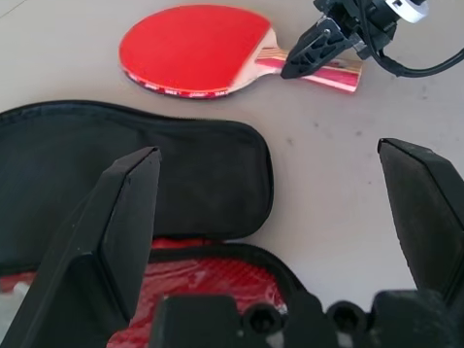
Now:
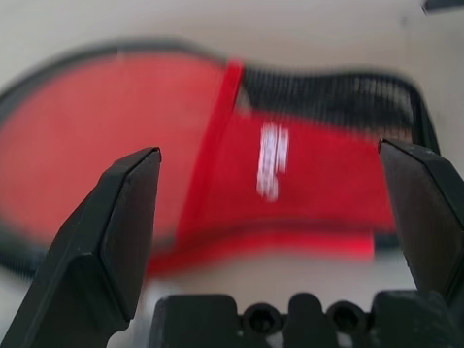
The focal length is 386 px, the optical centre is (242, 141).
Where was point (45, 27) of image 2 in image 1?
out of view
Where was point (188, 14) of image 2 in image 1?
[96, 60]
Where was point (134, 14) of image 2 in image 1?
[47, 62]
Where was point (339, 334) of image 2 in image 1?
on the gripper
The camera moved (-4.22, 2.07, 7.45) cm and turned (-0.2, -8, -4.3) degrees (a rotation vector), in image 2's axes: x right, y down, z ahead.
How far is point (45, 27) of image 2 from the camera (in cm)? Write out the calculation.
Match in image 1: out of view, so can't triangulate
Estimated depth ≈ 35.8 cm
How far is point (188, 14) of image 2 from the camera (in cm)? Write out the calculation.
Match in image 1: (96, 60)
Lens distortion: small
Without the rotation = (96, 60) rotated by (0.2, 8, 4.3) degrees = (161, 54)
Parallax in y = 54 - 14 = 40 px
Pixels from centre = 54 - 141 = -87 px
Depth = (focal length * move down - pixels from centre * move ahead) / parallax = (386 * 2.07 - (-87) * 7.45) / 40 = (799.02 - (-648.15)) / 40 = 1447.17 / 40 = 36.2 cm
